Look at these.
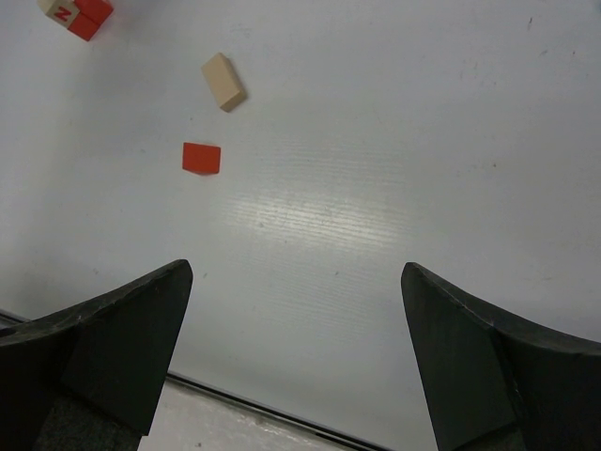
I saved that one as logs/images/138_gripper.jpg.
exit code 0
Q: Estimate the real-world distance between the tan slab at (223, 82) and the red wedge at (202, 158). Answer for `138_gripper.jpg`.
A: Straight line: 8.4 cm.
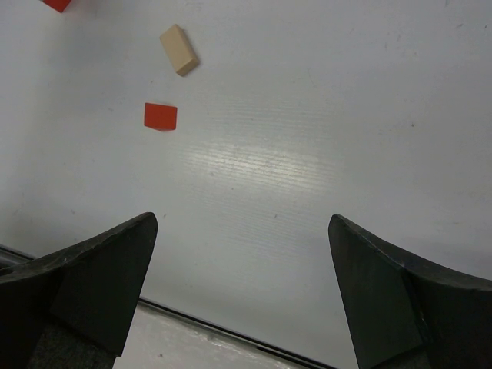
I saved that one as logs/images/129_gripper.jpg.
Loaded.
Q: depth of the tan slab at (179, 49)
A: Maybe 36.7 cm.
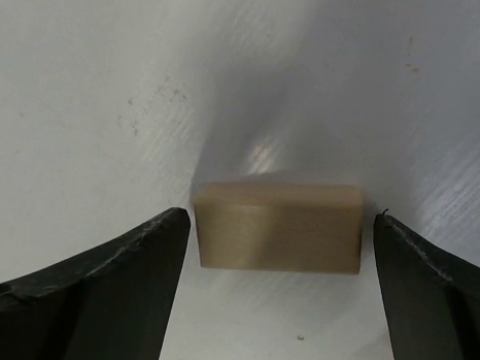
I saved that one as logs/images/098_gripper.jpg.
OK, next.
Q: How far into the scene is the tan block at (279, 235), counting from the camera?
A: It's roughly 14.1 cm from the lens.
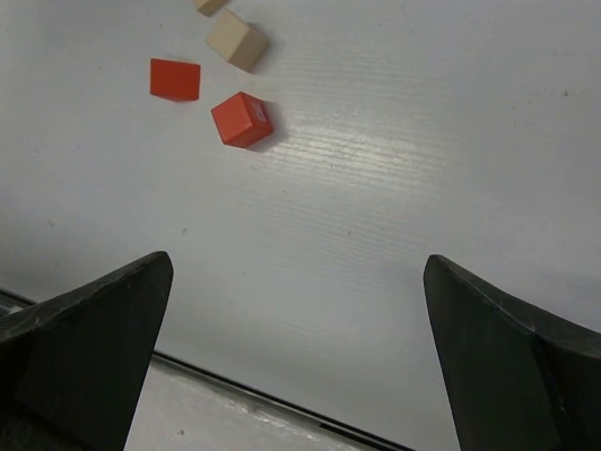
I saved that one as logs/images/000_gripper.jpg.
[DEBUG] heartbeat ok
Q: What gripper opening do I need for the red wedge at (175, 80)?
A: 3.8 cm
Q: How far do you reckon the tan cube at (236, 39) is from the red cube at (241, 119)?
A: About 5.9 cm.
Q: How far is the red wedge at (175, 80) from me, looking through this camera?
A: Looks like 35.8 cm.
